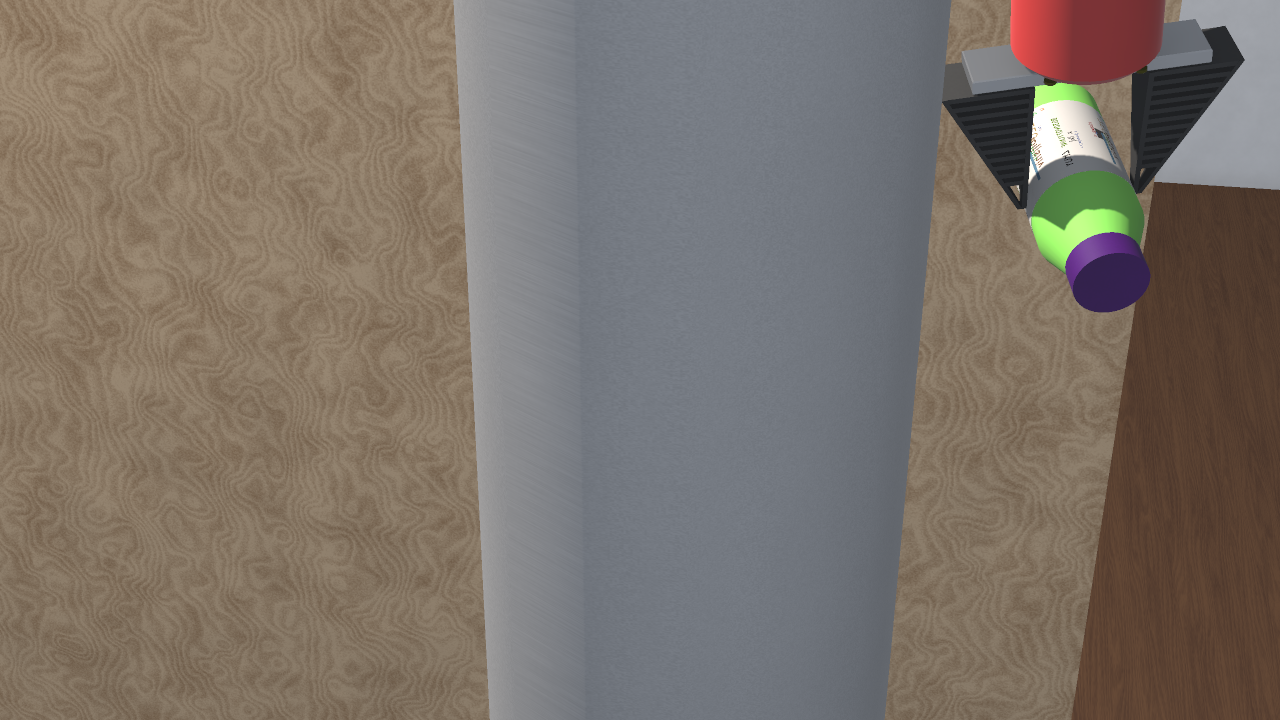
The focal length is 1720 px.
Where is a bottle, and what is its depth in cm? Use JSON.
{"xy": [1084, 201], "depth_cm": 67.8}
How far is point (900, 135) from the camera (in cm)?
24.4
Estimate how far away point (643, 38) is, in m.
0.227
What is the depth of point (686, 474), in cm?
25.7
